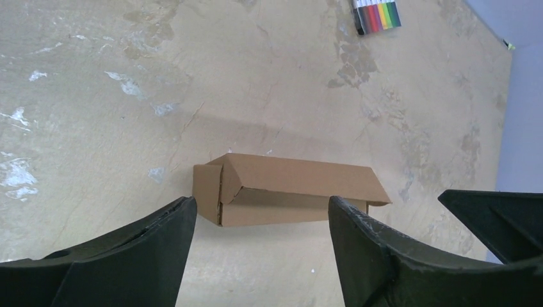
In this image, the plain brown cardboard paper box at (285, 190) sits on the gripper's right.
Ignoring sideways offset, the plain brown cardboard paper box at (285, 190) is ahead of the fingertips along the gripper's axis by 5 centimetres.
